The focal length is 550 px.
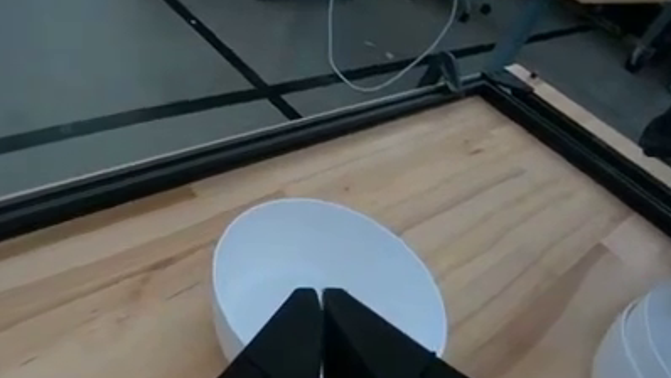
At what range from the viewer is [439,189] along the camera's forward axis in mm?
572

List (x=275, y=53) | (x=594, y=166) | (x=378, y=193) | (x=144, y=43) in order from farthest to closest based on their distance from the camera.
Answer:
(x=275, y=53) > (x=144, y=43) > (x=594, y=166) > (x=378, y=193)

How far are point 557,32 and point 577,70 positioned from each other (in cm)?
51.1

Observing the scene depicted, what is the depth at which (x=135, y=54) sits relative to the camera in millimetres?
2122

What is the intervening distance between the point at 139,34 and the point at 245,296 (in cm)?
214.2

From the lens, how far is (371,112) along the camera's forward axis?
2.039 ft

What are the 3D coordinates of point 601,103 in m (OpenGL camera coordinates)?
(1.410, 0.450, -3.129)

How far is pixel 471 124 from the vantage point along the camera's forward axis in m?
0.708

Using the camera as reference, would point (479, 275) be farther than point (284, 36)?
No

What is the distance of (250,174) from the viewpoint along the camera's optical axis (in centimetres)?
48.6

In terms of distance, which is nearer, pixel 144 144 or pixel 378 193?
pixel 378 193

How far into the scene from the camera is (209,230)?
0.420 m

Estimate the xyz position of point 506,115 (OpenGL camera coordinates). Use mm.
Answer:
(224, 96, -764)

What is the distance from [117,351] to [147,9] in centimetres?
240.1

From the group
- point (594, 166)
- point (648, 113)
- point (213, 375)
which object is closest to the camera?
point (213, 375)

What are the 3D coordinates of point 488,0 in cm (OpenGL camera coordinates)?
(98.7, 123.2, -380.2)

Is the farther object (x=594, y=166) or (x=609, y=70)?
(x=609, y=70)

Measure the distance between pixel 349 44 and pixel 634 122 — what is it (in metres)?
1.572

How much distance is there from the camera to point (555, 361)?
448 mm

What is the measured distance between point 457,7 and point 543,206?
10.534 ft

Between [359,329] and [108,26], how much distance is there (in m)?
2.431

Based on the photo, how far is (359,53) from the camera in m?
2.759

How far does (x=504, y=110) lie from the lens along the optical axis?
2.517ft
